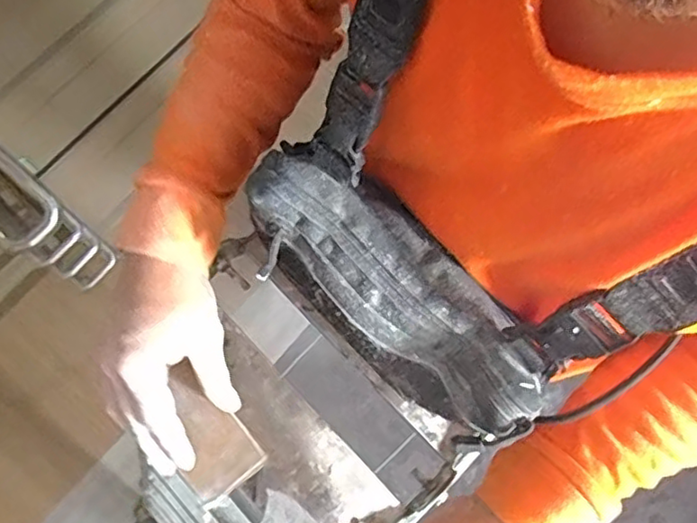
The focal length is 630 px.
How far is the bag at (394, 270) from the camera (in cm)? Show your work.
Endpoints: (262, 158), (521, 420)
Physical size ≈ 23.6 cm
Size in the image = √((521 − 262)² + (420 − 158)²) = 368 px
Distance from the camera = focal length × physical size / size in the image = 630 × 23.6 / 368 = 40.4 cm
